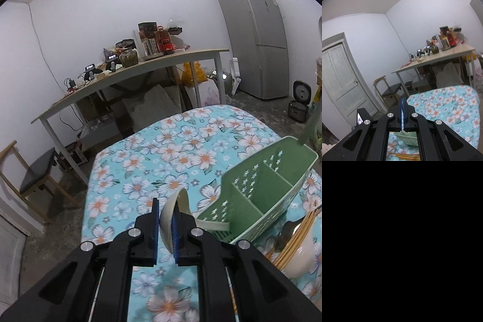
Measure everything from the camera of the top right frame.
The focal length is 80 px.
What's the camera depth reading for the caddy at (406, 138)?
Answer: Roughly 0.23 meters.
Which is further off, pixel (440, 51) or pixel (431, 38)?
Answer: Probably pixel (431, 38).
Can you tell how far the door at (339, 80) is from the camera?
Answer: Roughly 1.21 meters from the viewpoint.
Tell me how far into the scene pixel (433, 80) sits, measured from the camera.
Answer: Approximately 1.25 meters.
